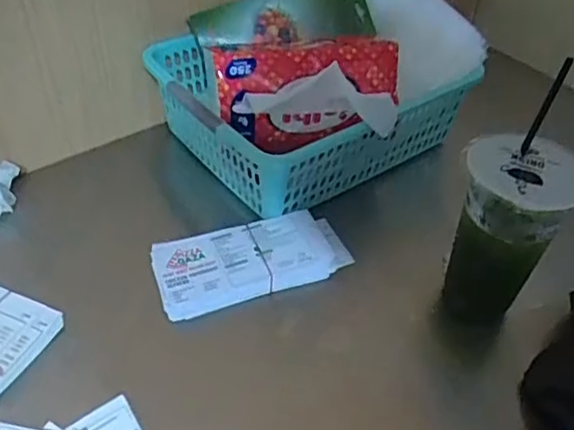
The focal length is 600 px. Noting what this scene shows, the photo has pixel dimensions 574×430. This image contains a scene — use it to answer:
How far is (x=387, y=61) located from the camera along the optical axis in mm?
591

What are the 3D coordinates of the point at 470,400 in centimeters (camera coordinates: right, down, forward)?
(15.7, 15.8, 51.3)

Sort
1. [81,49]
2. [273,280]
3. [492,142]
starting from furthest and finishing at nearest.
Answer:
1. [81,49]
2. [273,280]
3. [492,142]

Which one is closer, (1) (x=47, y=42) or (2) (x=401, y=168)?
(1) (x=47, y=42)

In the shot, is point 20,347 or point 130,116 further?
point 130,116

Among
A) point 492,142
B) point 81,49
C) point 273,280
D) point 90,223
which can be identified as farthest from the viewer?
point 90,223

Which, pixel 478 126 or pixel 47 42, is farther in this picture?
pixel 478 126

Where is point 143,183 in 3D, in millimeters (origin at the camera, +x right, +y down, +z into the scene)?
(-161, -35, 679)

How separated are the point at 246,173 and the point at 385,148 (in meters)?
0.16

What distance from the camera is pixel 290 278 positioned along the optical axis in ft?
1.78

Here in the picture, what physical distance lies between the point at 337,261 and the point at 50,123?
0.33 meters

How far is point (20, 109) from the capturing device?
0.60m

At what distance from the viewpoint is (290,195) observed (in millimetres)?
581

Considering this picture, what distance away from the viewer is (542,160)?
17.99 inches

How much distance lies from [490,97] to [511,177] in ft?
0.89

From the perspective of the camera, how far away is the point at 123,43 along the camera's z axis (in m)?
0.62

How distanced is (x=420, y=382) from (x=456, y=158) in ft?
1.03

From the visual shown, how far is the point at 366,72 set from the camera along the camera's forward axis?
0.58m

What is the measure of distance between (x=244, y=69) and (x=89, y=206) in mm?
241

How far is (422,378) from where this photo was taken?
1.719 feet

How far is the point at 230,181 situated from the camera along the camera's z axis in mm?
619

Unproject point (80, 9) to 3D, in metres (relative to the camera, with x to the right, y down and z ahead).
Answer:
(-0.196, -0.196, 0.576)

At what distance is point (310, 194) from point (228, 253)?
111 millimetres
